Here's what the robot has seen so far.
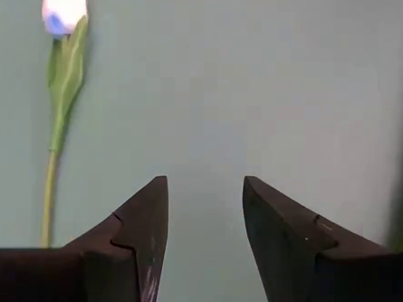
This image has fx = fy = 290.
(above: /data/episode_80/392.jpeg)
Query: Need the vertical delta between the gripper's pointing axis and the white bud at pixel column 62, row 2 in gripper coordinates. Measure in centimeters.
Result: up 7.7 centimetres
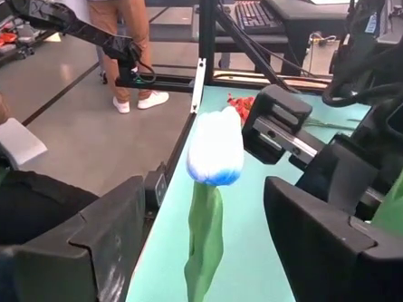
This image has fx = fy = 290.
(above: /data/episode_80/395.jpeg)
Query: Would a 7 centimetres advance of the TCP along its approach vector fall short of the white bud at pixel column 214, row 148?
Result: no
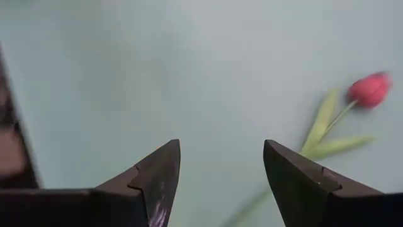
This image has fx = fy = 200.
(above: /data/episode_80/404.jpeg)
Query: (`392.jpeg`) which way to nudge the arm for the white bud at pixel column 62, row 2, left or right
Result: left
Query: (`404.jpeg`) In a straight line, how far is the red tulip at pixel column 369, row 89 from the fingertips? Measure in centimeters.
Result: 23.1 centimetres
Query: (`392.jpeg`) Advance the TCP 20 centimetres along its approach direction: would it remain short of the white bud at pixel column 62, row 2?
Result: no
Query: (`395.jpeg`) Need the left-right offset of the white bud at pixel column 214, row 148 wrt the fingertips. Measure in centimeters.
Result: right 0.6 centimetres
